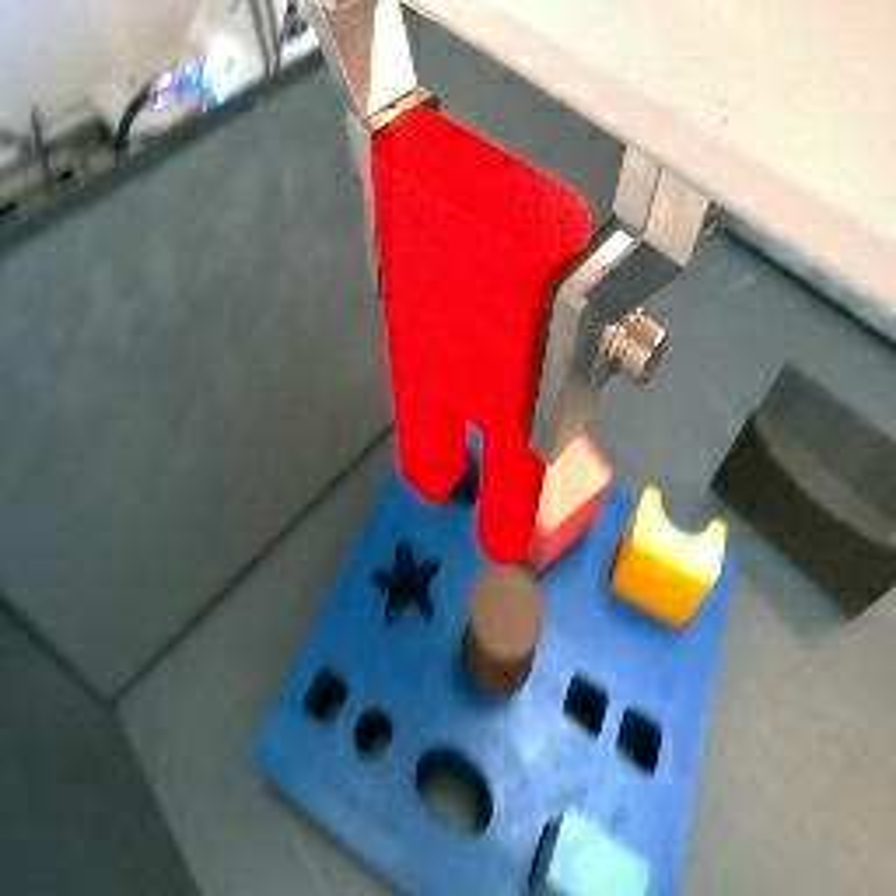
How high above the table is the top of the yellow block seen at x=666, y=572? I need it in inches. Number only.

4.0

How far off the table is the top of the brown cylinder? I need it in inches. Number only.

3.9

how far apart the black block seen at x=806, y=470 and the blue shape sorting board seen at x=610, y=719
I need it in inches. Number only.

10.2

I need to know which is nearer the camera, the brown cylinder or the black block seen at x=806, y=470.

brown cylinder

